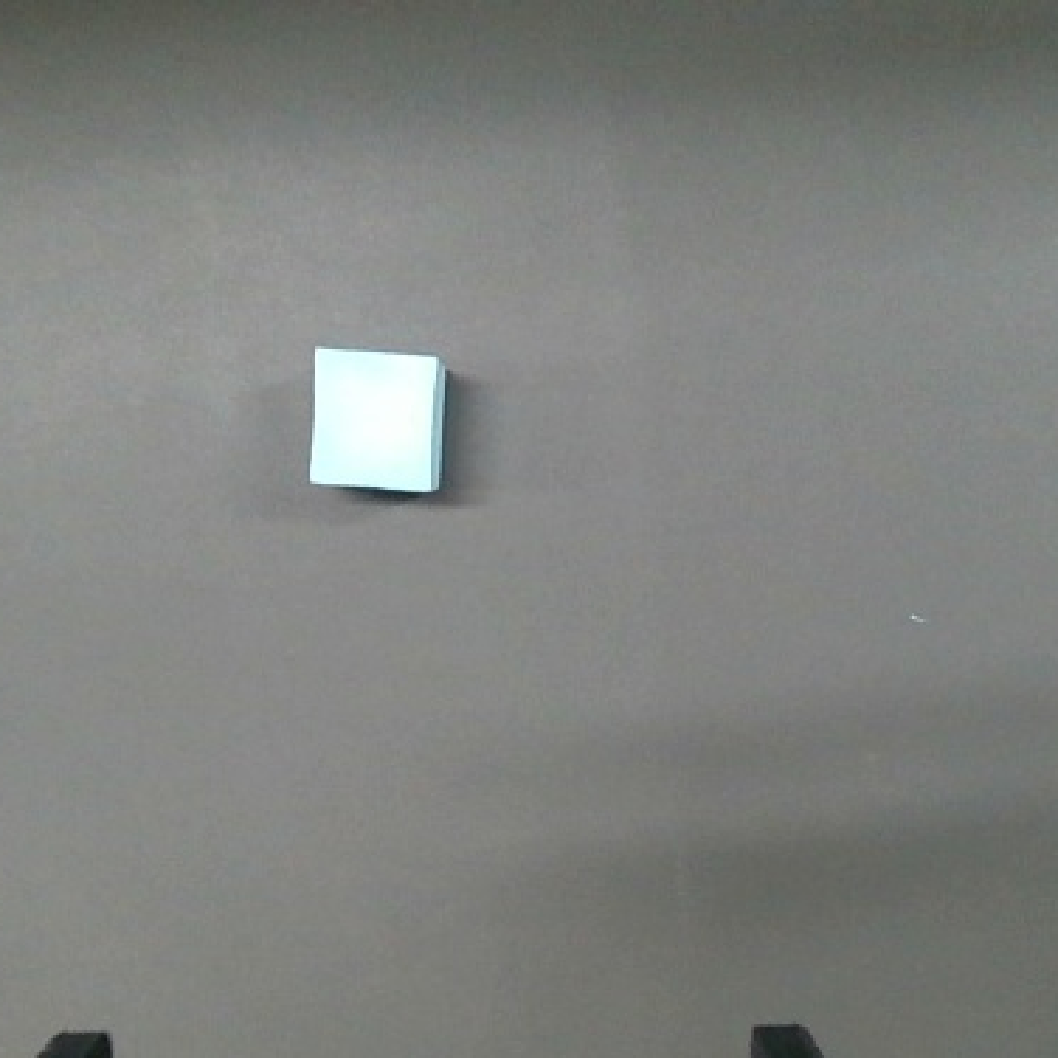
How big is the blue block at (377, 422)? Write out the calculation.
Actual size ≈ 6.2 cm
Opposite edges: (374, 486), (382, 351)
Size in the image = √((382 − 374)² + (486 − 351)²) = 135 px
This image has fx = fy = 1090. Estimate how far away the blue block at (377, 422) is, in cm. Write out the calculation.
Distance = focal length × actual size ÷ size in the image = 1090 × 6.2 ÷ 135 = 50.1 cm
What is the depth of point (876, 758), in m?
0.596
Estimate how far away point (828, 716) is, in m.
0.592
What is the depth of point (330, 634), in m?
0.586
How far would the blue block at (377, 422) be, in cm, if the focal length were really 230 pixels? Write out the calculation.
Distance = focal length × actual size ÷ size in the image = 230 × 6.2 ÷ 135 = 10.6 cm
